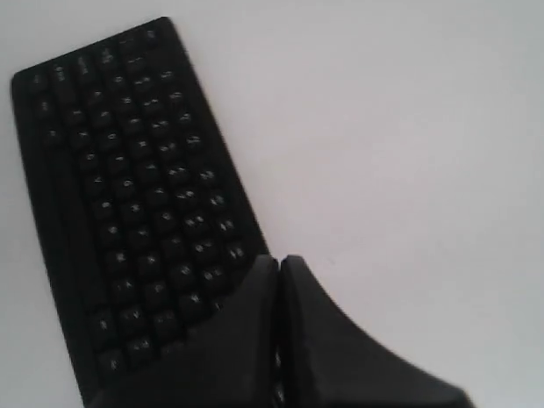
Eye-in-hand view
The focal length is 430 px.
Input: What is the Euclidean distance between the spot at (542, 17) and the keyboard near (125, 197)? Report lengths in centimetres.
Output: 34.6 cm
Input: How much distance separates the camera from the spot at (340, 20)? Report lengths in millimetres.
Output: 343 mm
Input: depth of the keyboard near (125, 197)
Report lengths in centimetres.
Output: 29.8 cm
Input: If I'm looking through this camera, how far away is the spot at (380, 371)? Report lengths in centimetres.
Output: 6.3 cm
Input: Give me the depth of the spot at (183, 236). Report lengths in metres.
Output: 0.288 m
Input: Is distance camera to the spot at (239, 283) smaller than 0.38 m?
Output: Yep
